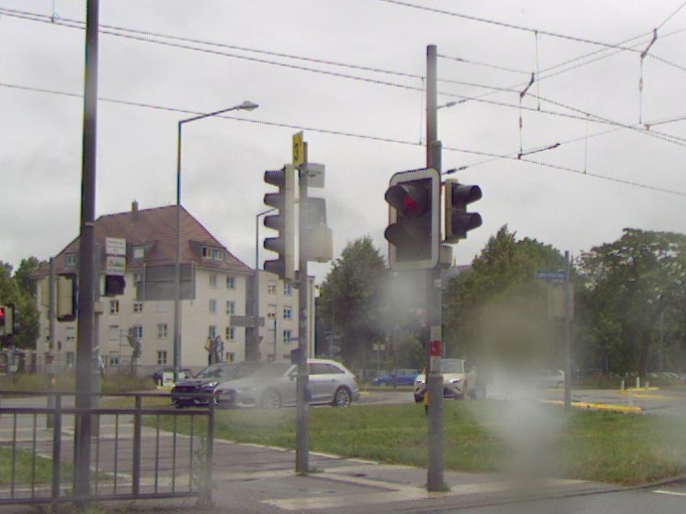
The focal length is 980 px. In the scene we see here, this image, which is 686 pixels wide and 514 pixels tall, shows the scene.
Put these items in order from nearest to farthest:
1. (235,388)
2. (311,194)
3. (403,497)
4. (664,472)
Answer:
(403,497) < (664,472) < (311,194) < (235,388)

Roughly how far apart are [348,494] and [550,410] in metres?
14.6

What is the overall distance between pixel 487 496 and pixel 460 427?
8.64 metres

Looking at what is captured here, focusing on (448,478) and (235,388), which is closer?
(448,478)

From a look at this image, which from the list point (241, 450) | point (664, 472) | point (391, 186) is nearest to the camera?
point (391, 186)

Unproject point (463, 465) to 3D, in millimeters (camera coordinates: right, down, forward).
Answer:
(1409, 2384, 11540)

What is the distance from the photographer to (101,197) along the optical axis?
1815 centimetres

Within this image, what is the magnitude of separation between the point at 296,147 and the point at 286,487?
444 cm

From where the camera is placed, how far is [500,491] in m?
9.53

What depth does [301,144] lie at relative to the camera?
12483 mm

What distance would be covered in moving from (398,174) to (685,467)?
458 cm

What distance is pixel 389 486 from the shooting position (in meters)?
9.82

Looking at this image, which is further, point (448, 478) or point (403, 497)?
point (448, 478)

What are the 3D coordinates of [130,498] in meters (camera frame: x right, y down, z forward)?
(-1.79, 1.96, 8.00)

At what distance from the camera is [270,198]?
40.5 ft

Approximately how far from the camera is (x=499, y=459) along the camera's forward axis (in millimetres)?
12033

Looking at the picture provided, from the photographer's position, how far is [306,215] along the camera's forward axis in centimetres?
1253

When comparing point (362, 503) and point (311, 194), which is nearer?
point (362, 503)

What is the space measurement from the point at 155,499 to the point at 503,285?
6891cm

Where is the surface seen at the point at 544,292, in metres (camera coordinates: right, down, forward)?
(5.36, 0.95, 26.63)

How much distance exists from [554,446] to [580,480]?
2.83 m

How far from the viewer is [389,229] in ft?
33.2

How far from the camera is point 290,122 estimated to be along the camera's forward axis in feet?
41.3
